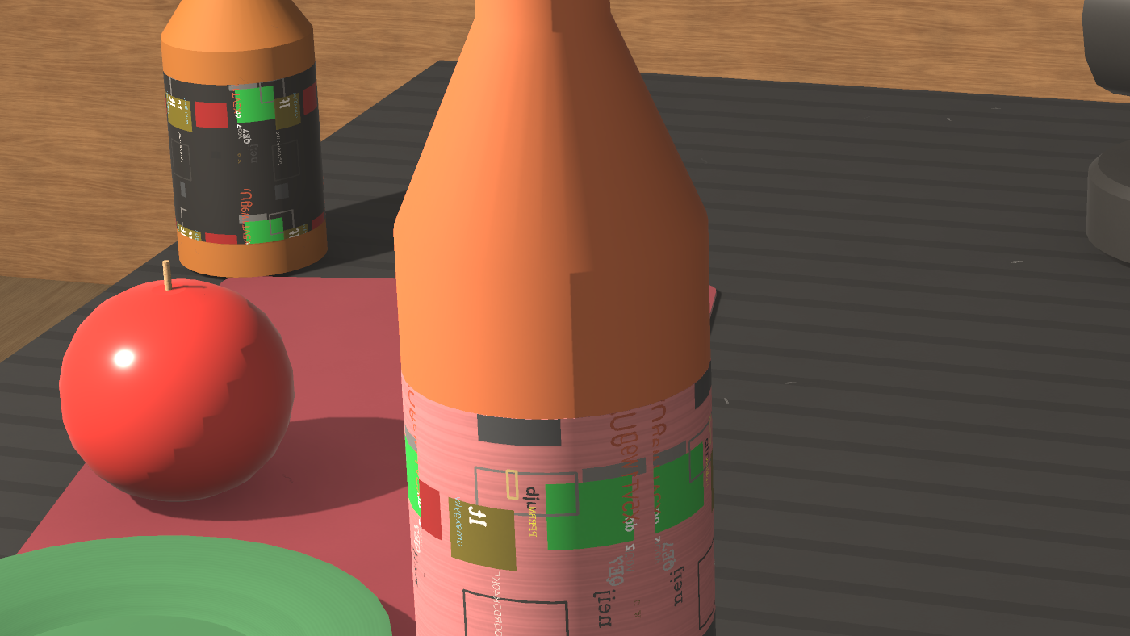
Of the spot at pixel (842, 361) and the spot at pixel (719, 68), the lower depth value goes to the spot at pixel (842, 361).
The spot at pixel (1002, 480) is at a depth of 1.00 m.
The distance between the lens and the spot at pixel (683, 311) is 0.68 m.
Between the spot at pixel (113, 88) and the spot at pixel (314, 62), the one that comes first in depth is the spot at pixel (314, 62).
